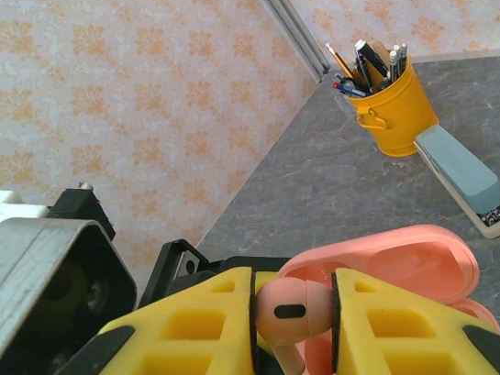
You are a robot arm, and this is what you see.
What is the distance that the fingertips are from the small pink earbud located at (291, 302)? 1.2 centimetres from the fingertips.
